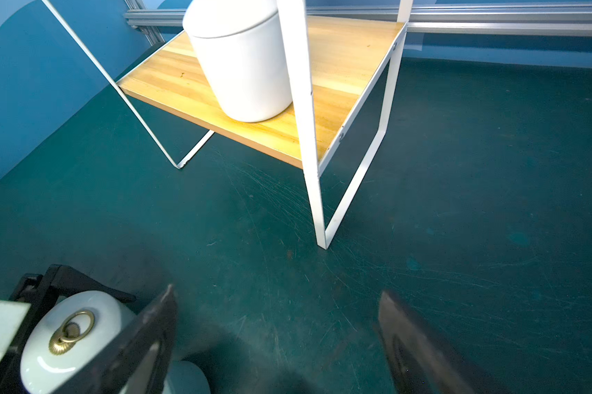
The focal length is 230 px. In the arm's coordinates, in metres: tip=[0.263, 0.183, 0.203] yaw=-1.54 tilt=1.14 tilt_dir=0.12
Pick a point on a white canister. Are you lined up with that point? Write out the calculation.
White canister: pixel (232, 18)
Where the gripper would land if lowered vertically: (308, 351)
Error right in the image ≈ -0.017 m
Error up in the image ≈ 0.148 m
Image right, in the arm's axes = (cos(yaw), sin(yaw)) = (cos(-1.54), sin(-1.54)) = (0.031, -1.000)
Image up, in the arm's axes = (-sin(yaw), cos(yaw)) = (1.000, 0.031)
Move = error right × image right + error up × image up = -0.017 × (0.031, -1.000) + 0.148 × (1.000, 0.031) = (0.147, 0.022) m
New position = tip + move = (0.263, 0.183) + (0.147, 0.022) = (0.410, 0.205) m
Distance to move = √(0.147² + 0.022²) = 0.149 m
Lined up (within 0.02 m)? 0.149 ≥ 0.02, so no
